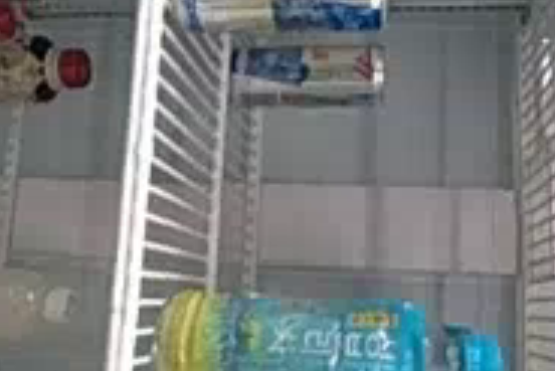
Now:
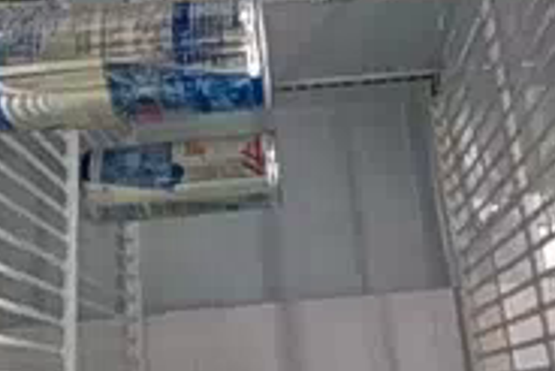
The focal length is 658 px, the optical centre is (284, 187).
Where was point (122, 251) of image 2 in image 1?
[249, 131]
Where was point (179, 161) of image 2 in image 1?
[306, 62]
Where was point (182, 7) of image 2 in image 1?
out of view
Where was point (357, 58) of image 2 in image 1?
out of view
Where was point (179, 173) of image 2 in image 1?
[306, 72]
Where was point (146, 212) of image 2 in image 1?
[277, 101]
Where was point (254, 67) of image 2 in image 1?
[376, 1]
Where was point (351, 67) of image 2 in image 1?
out of view
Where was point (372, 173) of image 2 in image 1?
[461, 87]
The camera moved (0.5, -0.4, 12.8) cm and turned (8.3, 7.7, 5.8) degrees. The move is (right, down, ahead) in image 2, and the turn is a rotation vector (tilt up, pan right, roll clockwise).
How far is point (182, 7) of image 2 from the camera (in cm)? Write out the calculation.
Match in image 1: out of view, so can't triangulate
Depth by eye ≈ 28.7 cm
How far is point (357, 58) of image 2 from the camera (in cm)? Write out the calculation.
Match in image 1: out of view, so can't triangulate
Depth by eye ≈ 55.3 cm
